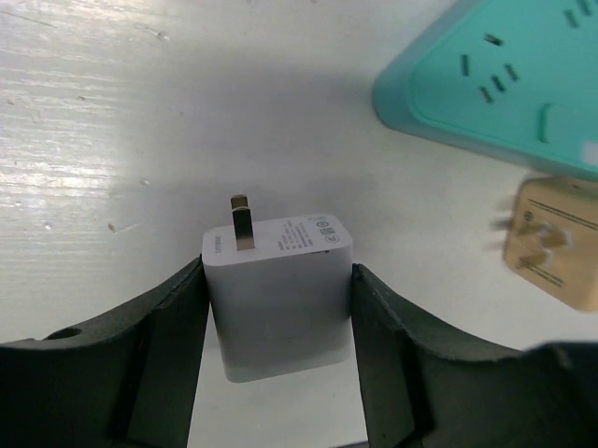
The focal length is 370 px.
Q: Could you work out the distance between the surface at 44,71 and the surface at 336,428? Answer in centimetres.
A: 24.9 centimetres.
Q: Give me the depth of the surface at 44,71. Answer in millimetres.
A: 123 millimetres.
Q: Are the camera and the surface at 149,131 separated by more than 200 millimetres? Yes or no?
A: No.
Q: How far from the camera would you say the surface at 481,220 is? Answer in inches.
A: 8.2 inches.
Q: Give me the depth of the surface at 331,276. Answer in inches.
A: 5.2 inches.
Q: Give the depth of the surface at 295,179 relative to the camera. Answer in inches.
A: 6.5 inches.
